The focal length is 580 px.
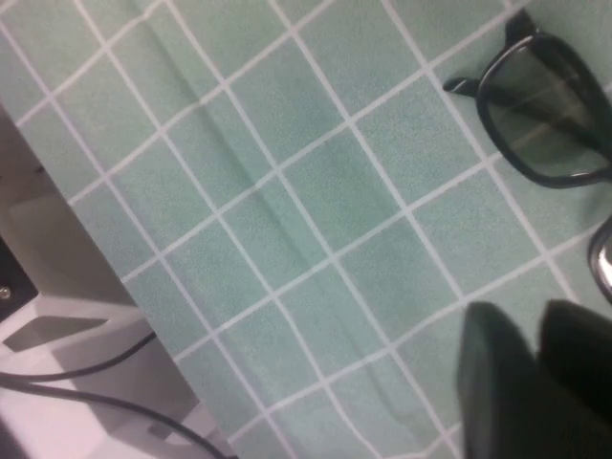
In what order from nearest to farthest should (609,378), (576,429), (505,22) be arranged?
(576,429) → (609,378) → (505,22)

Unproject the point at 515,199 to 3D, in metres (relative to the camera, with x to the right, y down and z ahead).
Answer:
(0.094, -0.019, 0.260)

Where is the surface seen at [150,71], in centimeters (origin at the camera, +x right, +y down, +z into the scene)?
(-7.5, -8.3, 28.5)

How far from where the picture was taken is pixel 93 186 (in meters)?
0.30

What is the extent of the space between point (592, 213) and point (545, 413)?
0.717ft

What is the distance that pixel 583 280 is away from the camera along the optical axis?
0.26 metres

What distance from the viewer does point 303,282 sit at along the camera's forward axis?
280mm

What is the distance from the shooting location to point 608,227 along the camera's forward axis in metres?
0.25

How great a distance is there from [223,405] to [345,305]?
0.271ft

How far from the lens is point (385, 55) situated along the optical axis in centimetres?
26.4

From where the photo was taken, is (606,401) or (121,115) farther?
(121,115)

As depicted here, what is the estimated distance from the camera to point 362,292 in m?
0.28

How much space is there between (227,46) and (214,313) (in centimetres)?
13.0

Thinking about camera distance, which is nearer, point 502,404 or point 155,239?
point 502,404

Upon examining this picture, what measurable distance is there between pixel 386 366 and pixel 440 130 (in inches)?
4.44

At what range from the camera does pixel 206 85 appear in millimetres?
280

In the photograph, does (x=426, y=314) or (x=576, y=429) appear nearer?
(x=576, y=429)

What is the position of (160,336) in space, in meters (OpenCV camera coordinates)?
(-0.074, 0.048, 0.299)

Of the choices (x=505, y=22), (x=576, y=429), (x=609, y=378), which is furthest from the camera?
(x=505, y=22)

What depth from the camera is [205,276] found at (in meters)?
0.29

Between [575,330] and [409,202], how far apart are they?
168 mm

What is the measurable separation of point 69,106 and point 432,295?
0.20 meters

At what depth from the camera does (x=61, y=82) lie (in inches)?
11.64
